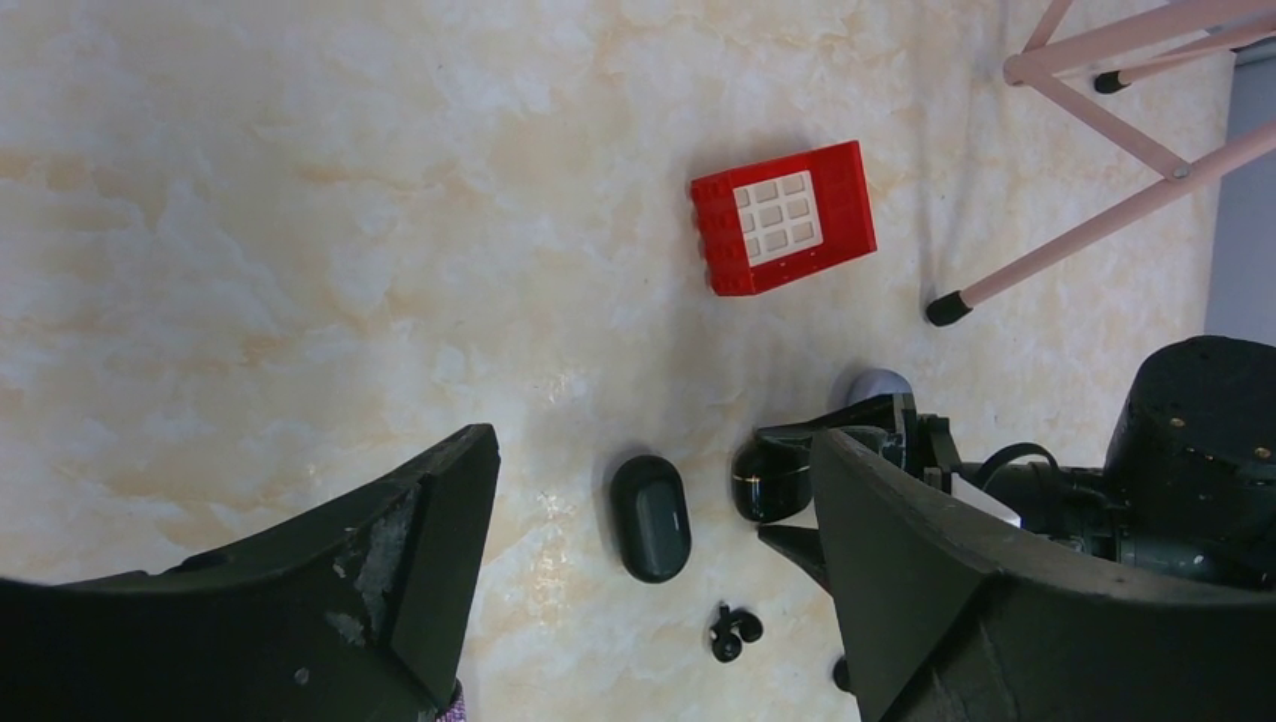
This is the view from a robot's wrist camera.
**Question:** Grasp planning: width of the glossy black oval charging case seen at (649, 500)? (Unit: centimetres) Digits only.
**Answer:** 3.7

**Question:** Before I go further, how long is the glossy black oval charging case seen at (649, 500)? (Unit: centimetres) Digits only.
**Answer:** 6.5

